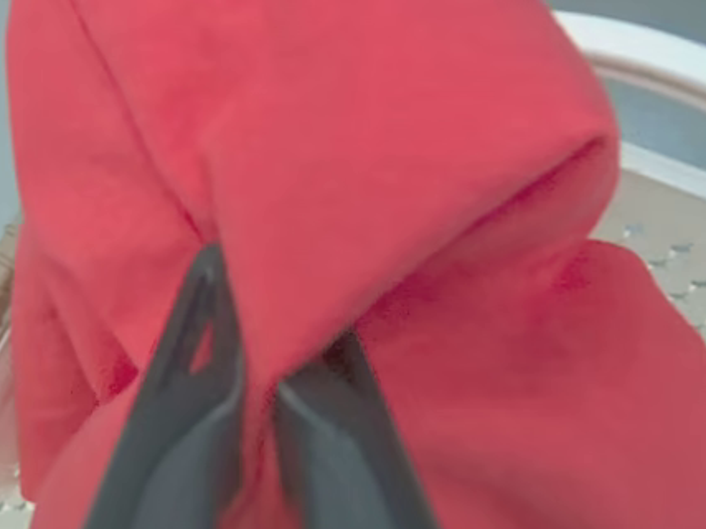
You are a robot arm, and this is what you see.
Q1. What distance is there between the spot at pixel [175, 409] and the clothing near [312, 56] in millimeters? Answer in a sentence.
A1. The clothing near [312, 56] lies at a distance from the spot at pixel [175, 409] of about 46 millimetres.

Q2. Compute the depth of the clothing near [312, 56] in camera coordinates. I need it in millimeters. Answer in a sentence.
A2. From where the picture was taken, the clothing near [312, 56] is about 97 millimetres away.

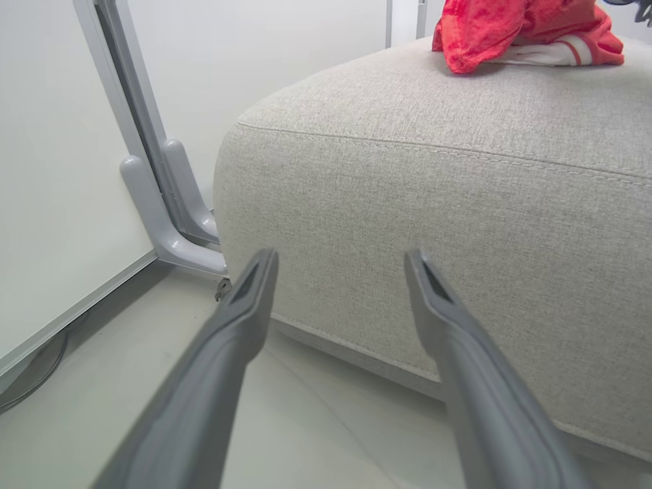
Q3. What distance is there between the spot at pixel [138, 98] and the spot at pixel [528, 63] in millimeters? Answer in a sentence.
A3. The spot at pixel [528, 63] lies at a distance from the spot at pixel [138, 98] of about 530 millimetres.

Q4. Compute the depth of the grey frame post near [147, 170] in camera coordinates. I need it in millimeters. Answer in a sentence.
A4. From where the picture was taken, the grey frame post near [147, 170] is about 558 millimetres away.

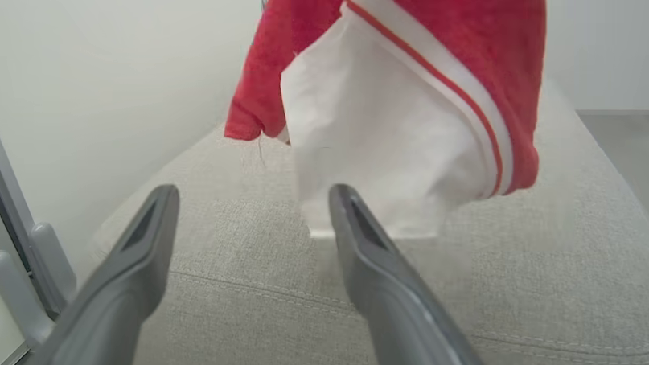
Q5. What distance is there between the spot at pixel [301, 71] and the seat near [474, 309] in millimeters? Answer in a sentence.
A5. The seat near [474, 309] lies at a distance from the spot at pixel [301, 71] of about 198 millimetres.

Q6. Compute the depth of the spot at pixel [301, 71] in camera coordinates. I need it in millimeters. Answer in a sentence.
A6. From where the picture was taken, the spot at pixel [301, 71] is about 192 millimetres away.

